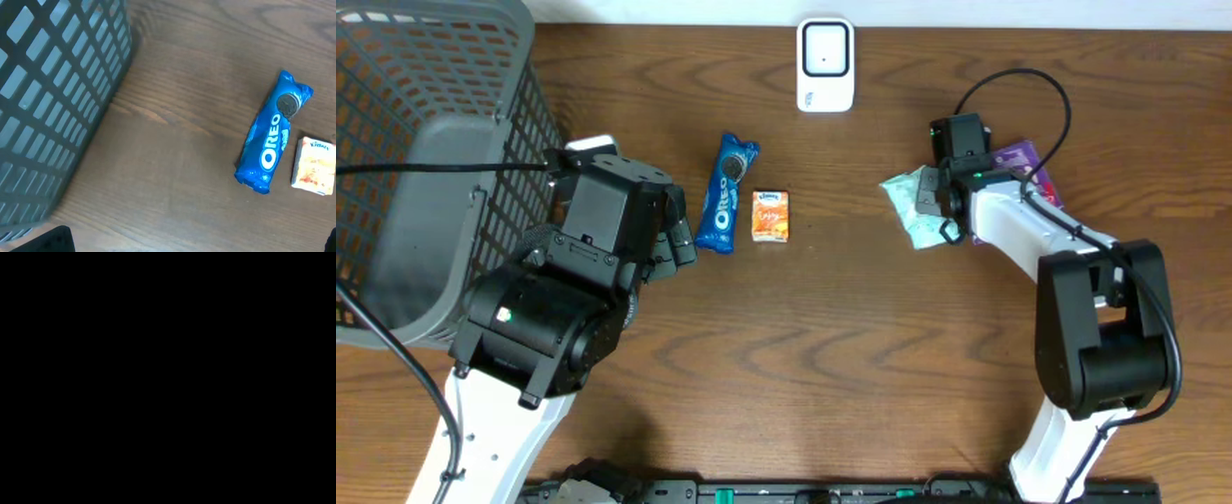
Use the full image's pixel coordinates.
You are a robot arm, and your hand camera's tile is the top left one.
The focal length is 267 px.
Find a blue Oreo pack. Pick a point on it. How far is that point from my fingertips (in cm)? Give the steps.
Where the fingertips would meet: at (195, 242), depth ≈ 9.5 cm
Blue Oreo pack: at (271, 135), depth ≈ 38.7 cm
Forward = object depth − fingertip depth = 38.7 − 9.5 = 29.2 cm
Right of the fingertips ≈ 10.8 cm
Down from the fingertips ≈ -5.2 cm
Distance = √(forward² + right² + down²) = √(29.2² + 10.8² + (-5.2)²) = 31.6 cm
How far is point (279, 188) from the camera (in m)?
0.397
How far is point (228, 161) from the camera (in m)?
0.408
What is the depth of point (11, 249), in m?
0.372
